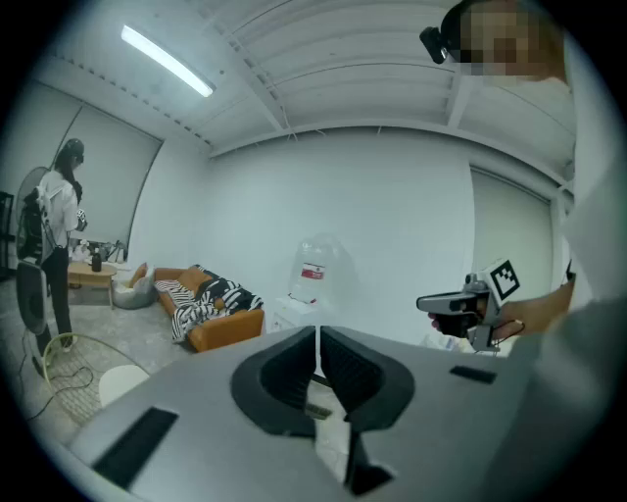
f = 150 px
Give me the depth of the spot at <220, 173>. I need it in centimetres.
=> Approx. 224.1 cm.
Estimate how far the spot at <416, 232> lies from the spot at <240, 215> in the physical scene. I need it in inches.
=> Approx. 80.1 in.
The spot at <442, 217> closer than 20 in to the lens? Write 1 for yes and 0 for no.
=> 0
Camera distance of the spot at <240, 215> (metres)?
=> Approx. 1.848 m.
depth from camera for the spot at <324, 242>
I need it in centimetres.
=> Approx. 108.1 cm.
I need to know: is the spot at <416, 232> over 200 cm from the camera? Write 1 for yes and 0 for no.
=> 0
